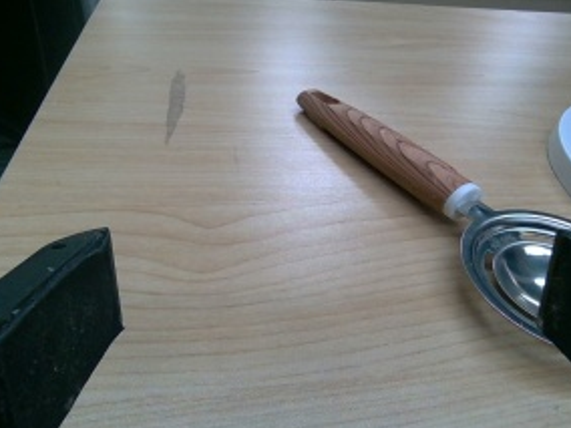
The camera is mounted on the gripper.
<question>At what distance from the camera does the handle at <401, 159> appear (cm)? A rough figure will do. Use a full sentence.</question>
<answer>The camera is separated from the handle at <401, 159> by 20 cm.</answer>
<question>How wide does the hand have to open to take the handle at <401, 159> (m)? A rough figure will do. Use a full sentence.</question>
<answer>A gripper closing on the handle at <401, 159> needs an opening of about 0.02 m.</answer>
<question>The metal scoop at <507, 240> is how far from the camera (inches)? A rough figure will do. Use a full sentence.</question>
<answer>Along the camera's viewing axis, the metal scoop at <507, 240> is 7 in out.</answer>
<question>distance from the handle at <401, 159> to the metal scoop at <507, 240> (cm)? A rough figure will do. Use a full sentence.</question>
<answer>Between the handle at <401, 159> and the metal scoop at <507, 240>, the distance is 6 cm.</answer>
